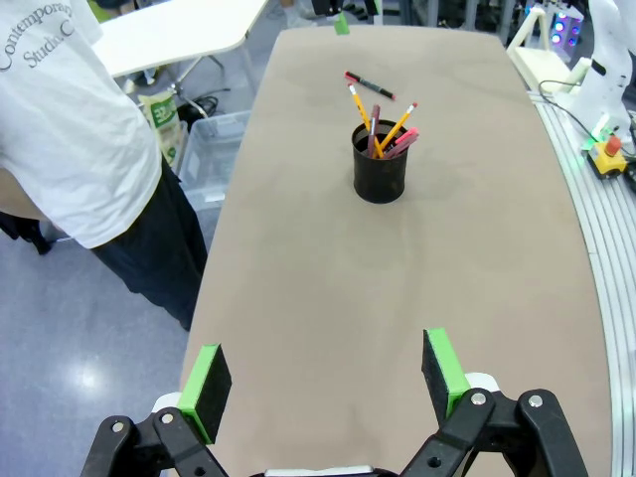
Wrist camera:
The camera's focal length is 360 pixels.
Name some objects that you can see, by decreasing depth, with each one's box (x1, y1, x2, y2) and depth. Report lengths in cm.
clear plastic bin: [179, 111, 249, 211]; 188.2 cm
green white bag: [138, 90, 182, 167]; 166.3 cm
white folding table: [93, 0, 266, 93]; 99.5 cm
black pen cup: [352, 119, 408, 204]; 51.3 cm
pink pen: [384, 134, 418, 159]; 46.6 cm

